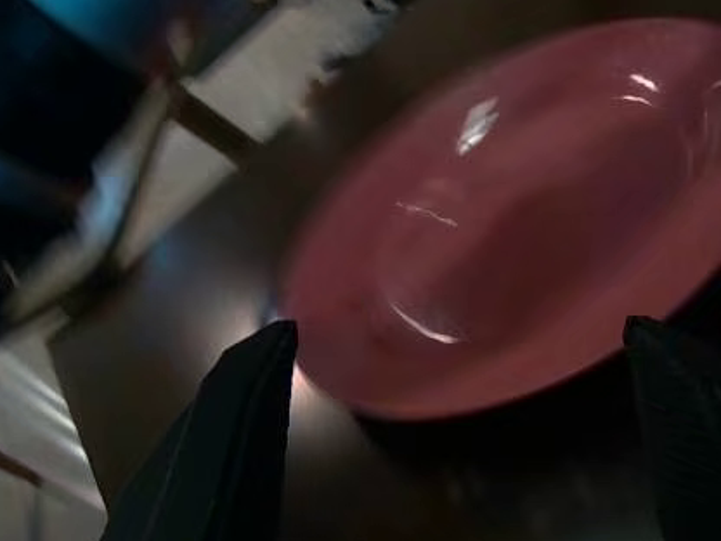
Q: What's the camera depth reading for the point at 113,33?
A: Seen from the camera, the point at 113,33 lies at a depth of 7.7 in.
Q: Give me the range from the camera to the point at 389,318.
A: The distance between the lens and the point at 389,318 is 11.7 in.
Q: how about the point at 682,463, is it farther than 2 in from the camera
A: yes
